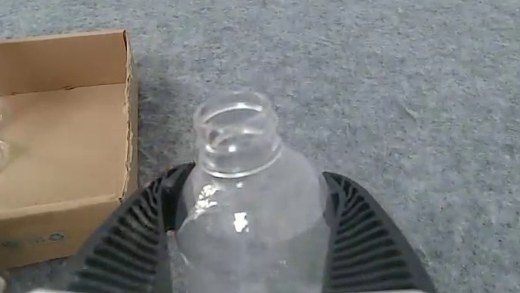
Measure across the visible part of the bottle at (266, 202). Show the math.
Actual span ≈ 4.1 cm
Opposite edges: (181, 202), (329, 202)
Apparent span = 329 − 181 = 148 px
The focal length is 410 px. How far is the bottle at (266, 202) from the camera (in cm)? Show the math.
Distance from the camera = focal length × actual span ÷ apparent span = 410 × 4.1 ÷ 148 = 11.4 cm
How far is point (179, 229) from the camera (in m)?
0.12
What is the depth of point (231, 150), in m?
0.12
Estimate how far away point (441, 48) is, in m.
0.42
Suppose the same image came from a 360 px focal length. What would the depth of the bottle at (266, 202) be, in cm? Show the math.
Distance from the camera = focal length × actual span ÷ apparent span = 360 × 4.1 ÷ 148 = 10.0 cm
